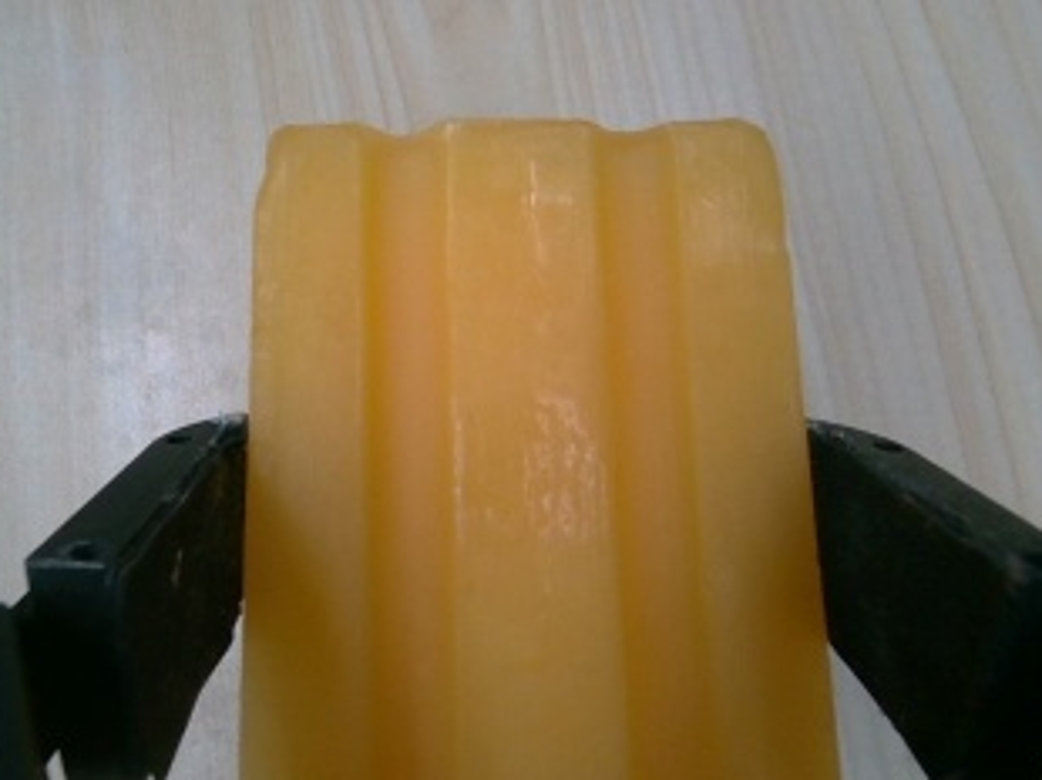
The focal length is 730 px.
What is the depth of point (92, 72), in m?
0.20
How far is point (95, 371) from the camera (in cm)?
18.5
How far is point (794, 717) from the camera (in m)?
0.08
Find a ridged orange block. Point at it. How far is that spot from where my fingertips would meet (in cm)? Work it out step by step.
Where the fingertips would meet: pixel (503, 445), depth: about 11.2 cm
Ridged orange block: pixel (532, 600), depth: about 8.1 cm
Ahead = object depth - fingertip depth = 8.1 - 11.2 = -3.1 cm
Right of the fingertips: about 0.1 cm
Down from the fingertips: about 1.5 cm
Straight-line distance = sqrt(ahead^2 + right^2 + down^2) = sqrt((-3.1)^2 + 0.1^2 + 1.5^2) = 3.4 cm
